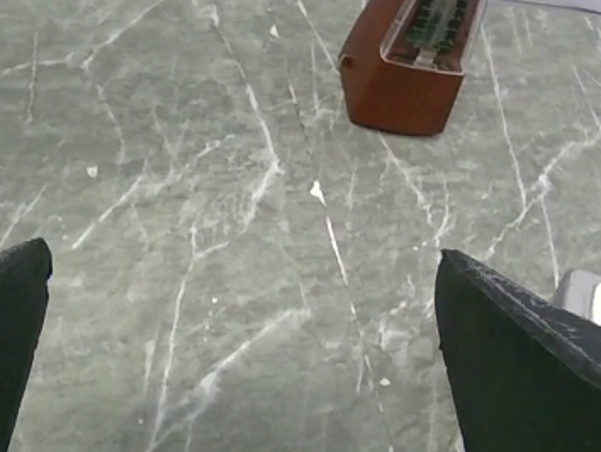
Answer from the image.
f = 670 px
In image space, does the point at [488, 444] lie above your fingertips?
no
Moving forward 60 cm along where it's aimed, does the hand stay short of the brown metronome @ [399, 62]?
no
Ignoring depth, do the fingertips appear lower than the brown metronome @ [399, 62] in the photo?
yes
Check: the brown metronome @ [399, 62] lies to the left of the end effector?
no
